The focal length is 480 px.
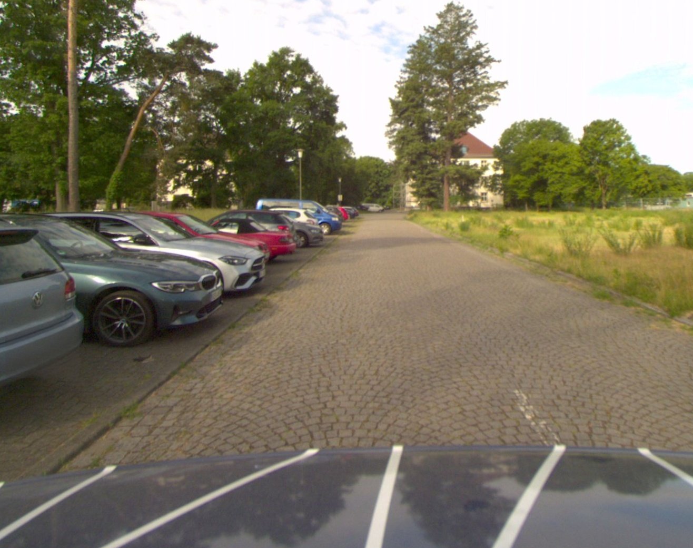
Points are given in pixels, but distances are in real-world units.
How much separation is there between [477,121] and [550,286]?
2225 inches

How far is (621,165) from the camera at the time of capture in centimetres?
4865

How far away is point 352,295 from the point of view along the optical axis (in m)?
9.23

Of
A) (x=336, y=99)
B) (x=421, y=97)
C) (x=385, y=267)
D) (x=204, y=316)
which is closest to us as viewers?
(x=204, y=316)

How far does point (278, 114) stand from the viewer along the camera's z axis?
69599mm

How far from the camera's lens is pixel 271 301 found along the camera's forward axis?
9181 millimetres

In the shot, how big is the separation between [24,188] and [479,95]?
2464 inches

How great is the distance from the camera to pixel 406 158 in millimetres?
74032

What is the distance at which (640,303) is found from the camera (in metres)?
7.42

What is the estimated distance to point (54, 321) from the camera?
428cm

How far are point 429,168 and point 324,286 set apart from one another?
58.1 meters

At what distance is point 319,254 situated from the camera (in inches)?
655

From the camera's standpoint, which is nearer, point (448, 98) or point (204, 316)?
point (204, 316)

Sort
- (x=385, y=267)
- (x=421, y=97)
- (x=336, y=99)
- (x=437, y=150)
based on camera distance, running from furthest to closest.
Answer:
(x=336, y=99) > (x=437, y=150) > (x=421, y=97) > (x=385, y=267)

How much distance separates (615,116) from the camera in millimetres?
51309

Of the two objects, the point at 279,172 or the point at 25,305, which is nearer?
the point at 25,305

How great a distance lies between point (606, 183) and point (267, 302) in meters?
56.6

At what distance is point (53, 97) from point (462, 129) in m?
43.2

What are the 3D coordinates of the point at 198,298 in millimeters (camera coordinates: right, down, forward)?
(-1739, 266, 6163)

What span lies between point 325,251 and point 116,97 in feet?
129

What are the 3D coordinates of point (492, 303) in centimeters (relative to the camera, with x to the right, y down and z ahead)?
(247, 49, 788)

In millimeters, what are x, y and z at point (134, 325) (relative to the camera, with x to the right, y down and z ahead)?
(-2304, 533, 5775)

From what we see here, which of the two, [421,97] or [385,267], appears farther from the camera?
[421,97]
